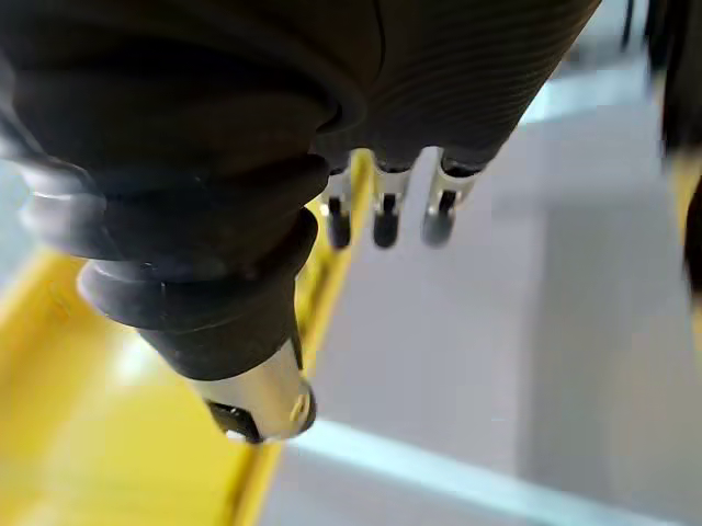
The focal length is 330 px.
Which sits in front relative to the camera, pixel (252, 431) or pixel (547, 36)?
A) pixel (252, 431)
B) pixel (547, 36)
B) pixel (547, 36)

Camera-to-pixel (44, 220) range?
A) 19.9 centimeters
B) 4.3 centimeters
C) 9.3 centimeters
B) 4.3 centimeters

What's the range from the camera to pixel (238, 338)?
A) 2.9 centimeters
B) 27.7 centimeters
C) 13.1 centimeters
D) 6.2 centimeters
D) 6.2 centimeters

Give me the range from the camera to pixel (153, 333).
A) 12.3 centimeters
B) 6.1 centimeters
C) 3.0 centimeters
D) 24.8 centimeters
B) 6.1 centimeters

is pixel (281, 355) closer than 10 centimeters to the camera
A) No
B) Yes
B) Yes

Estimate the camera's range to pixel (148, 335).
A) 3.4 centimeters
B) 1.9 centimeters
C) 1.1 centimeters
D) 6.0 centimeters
D) 6.0 centimeters

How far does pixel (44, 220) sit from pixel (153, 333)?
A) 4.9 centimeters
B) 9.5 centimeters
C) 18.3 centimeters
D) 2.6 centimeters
D) 2.6 centimeters

